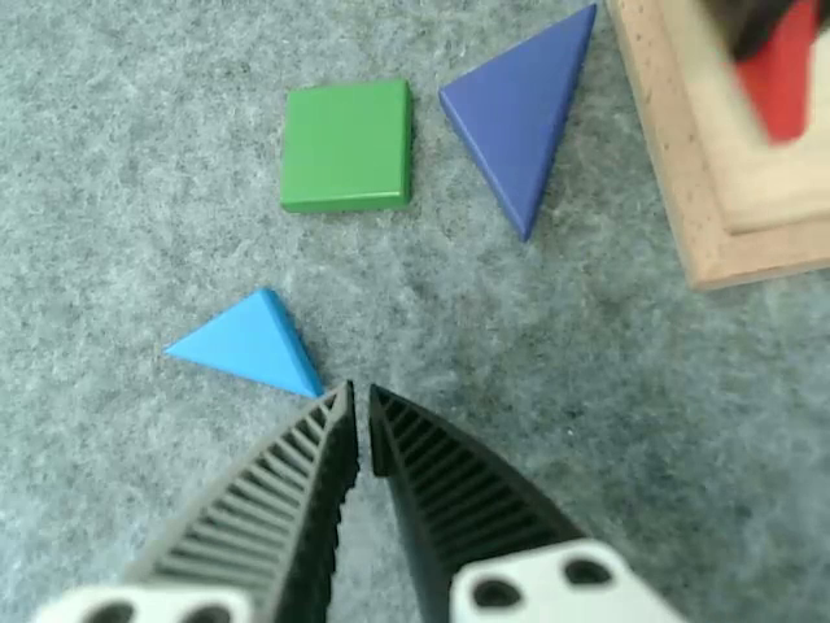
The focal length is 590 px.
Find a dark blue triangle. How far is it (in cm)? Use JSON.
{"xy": [506, 107], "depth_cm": 15.9}
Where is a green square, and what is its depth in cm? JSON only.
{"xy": [346, 130], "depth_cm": 16.4}
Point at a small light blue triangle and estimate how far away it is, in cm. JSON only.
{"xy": [252, 340], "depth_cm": 16.3}
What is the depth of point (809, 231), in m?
0.138
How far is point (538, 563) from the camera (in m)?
0.070
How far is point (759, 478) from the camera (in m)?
0.140
